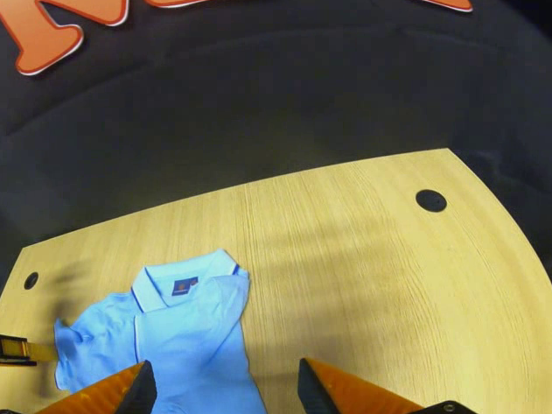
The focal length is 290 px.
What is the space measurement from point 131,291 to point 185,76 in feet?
1.218

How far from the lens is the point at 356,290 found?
32.5cm

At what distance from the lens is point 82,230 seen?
550 mm

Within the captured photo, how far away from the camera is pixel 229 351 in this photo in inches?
11.05

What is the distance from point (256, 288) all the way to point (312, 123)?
0.993ft

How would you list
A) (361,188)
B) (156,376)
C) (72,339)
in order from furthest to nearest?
(361,188) > (72,339) > (156,376)

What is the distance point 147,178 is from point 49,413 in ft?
1.581

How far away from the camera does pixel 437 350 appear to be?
0.238 meters

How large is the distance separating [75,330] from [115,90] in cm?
43.0

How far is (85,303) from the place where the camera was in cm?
37.8

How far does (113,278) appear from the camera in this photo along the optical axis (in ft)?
1.359

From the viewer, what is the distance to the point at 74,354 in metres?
0.285

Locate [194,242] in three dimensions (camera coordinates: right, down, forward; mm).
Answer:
(-135, 65, 450)

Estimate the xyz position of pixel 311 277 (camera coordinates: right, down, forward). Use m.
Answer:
(0.049, 0.102, 0.354)

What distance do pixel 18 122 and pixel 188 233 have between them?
375 millimetres

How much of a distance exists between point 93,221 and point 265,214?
0.398m

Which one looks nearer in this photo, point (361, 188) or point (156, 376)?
point (156, 376)

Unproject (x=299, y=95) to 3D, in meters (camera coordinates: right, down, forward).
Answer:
(0.042, -0.186, 0.386)

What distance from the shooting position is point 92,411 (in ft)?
0.200

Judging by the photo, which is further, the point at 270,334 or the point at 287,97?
the point at 287,97

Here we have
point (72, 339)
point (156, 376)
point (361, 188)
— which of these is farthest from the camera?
point (361, 188)

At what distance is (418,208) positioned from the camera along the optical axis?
41.3cm

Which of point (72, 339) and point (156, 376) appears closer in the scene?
point (156, 376)
